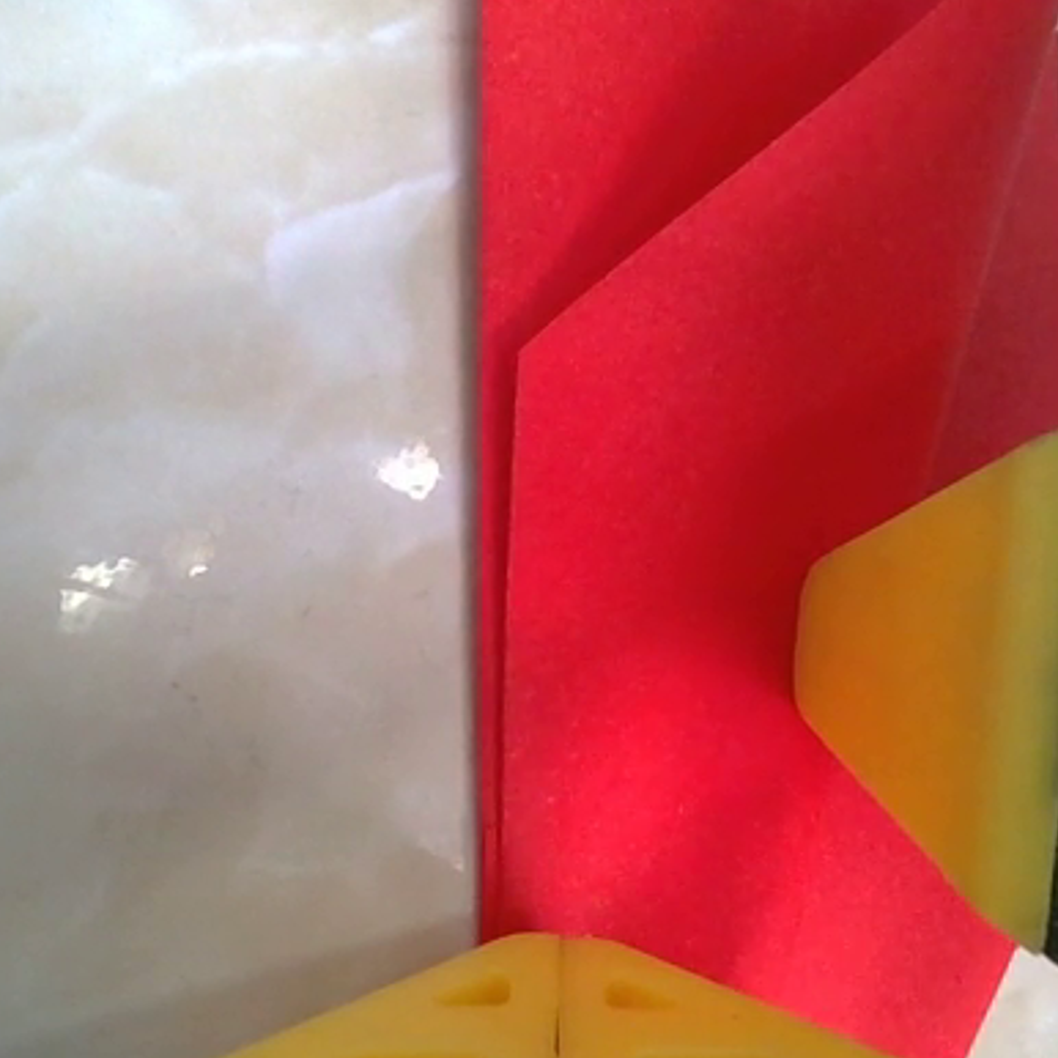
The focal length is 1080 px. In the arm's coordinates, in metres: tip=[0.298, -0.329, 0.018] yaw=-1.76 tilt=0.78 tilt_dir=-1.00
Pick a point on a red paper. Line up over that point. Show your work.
Red paper: pixel (774, 248)
Going straight down, the gripper lands at: (542, 983)
Offset right in the picture ≈ 0.025 m
Offset up in the picture ≈ 0.071 m
Picture right, in the arm's axes = (cos(yaw), sin(yaw)) = (cos(-1.76), sin(-1.76)) = (-0.188, -0.982)
Picture up, in the arm's axes = (-sin(yaw), cos(yaw)) = (0.982, -0.188)
Move = offset right × picture right + offset up × picture up = 0.025 × (-0.188, -0.982) + 0.071 × (0.982, -0.188) = (0.065, -0.038) m
New position = tip + move = (0.298, -0.329) + (0.065, -0.038) = (0.363, -0.367) m
Distance to move = √(0.065² + (-0.038)²) = 0.075 m
Lined up before moving (within 0.02 m)? 0.075 ≥ 0.02, so no
